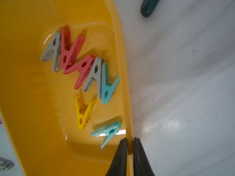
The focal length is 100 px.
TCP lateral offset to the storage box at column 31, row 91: left by 6 in
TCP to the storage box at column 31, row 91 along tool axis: 3 in
